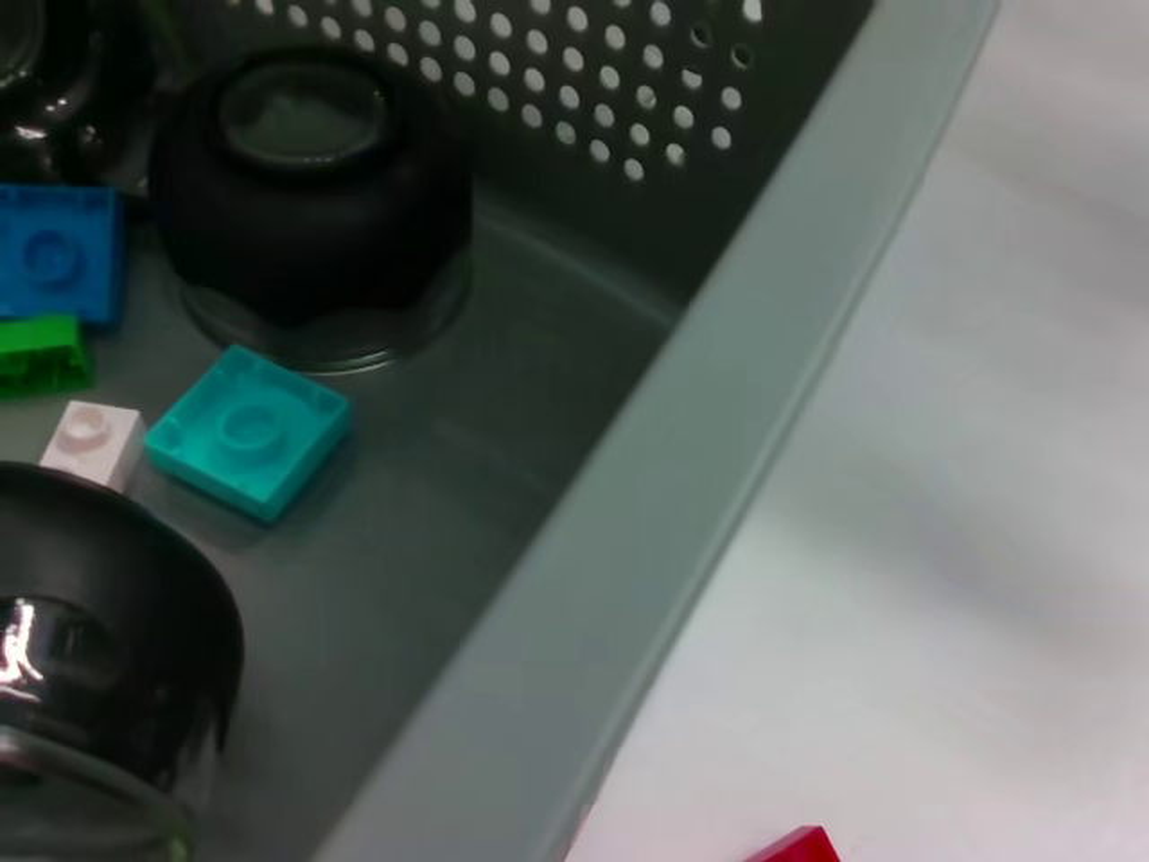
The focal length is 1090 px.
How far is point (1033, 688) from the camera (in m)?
0.233
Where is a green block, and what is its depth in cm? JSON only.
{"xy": [45, 358], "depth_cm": 25.0}
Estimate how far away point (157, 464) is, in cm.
24.2
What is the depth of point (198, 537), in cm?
23.8
